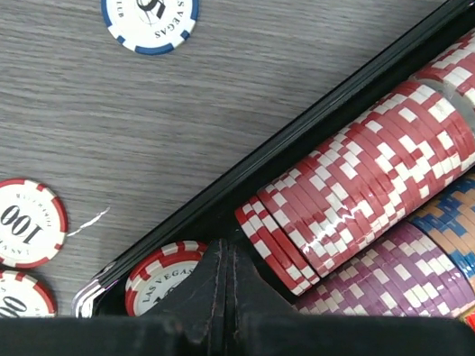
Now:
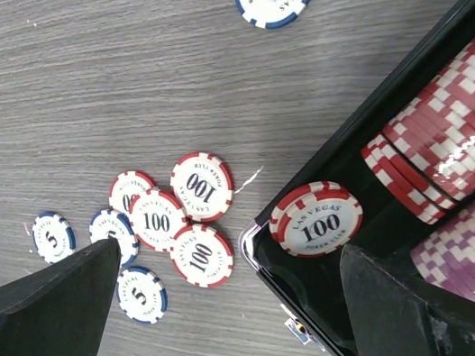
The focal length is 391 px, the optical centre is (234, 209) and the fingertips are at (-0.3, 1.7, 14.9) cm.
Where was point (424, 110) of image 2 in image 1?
[305, 185]
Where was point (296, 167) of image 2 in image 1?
[149, 215]
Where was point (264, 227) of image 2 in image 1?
[110, 289]
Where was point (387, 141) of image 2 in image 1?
[266, 210]
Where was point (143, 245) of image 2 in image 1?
out of view
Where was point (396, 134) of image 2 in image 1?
[275, 205]
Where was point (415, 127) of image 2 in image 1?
[295, 201]
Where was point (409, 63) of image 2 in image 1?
[294, 133]
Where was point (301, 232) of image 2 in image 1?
[154, 297]
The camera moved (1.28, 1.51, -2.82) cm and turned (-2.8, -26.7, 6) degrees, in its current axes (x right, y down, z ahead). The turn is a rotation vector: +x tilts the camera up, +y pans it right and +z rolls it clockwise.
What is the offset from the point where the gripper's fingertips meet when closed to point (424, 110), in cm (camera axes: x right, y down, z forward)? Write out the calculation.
In image 1: (305, 185)
Lens distortion: small
With the camera's turn undone = (305, 185) rotated by (2.8, 26.7, -6) degrees = (524, 137)
Parallax in x = 524 - 424 = 100 px
Pixels from centre = 524 - 234 = 290 px
Depth = (focal length × move right - pixels from centre × move ahead) / parallax = (391 × 1.28 - 290 × (-2.82)) / 100 = (500.48 - (-817.8)) / 100 = 1318.28 / 100 = 13.2 cm
Right of the camera = (x - centre x) × depth / focal length = (424 - 234) × 13.2 / 391 = 6.4 cm
Down from the camera = (y - centre y) × depth / focal length = (110 - 209) × 13.2 / 391 = -3.3 cm
Offset = (right, down, depth) - fingertips = (6.4, -3.3, 13.2) - (-0.3, 1.7, 14.9) = (6.7, -5.0, -1.7) cm
Between the fingers? no
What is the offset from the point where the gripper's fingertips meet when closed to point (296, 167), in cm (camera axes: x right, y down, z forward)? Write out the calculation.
In image 1: (149, 215)
Lens distortion: small
With the camera's turn undone = (149, 215) rotated by (2.8, 26.7, -6) degrees = (334, 195)
Parallax in x = 334 - 296 = 38 px
Pixels from centre = 334 - 234 = 100 px
Depth = (focal length × move right - pixels from centre × move ahead) / parallax = (391 × 1.28 - 100 × (-2.82)) / 38 = (500.48 - (-282)) / 38 = 782.48 / 38 = 20.6 cm
Right of the camera = (x - centre x) × depth / focal length = (296 - 234) × 20.6 / 391 = 3.3 cm
Down from the camera = (y - centre y) × depth / focal length = (167 - 209) × 20.6 / 391 = -2.2 cm
Offset = (right, down, depth) - fingertips = (3.3, -2.2, 20.6) - (-0.3, 1.7, 14.9) = (3.6, -3.9, 5.7) cm
Between the fingers? no
